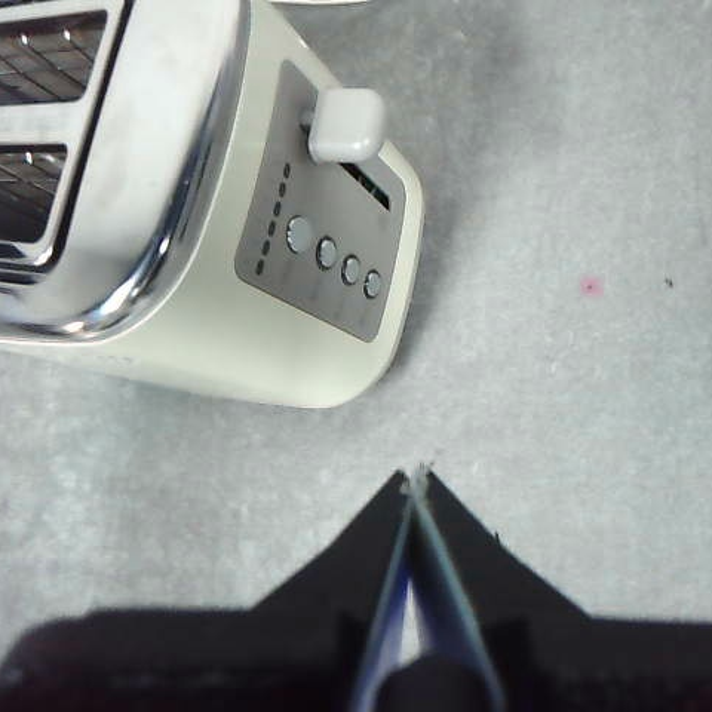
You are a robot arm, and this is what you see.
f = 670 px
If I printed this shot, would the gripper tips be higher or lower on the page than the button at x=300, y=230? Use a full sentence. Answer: In the shot, the gripper tips appear lower than the button at x=300, y=230.
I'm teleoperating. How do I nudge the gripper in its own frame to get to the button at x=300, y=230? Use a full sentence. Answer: It's 4.8 centimetres to the left, 2.3 centimetres up and 14.5 centimetres forward.
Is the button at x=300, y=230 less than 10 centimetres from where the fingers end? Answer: No
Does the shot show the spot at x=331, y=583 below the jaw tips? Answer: Yes.
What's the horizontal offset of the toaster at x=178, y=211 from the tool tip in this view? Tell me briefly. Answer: It's 7.8 centimetres to the left.
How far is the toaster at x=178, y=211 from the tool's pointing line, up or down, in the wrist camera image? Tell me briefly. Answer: Moving 3.8 centimetres up aligns it.
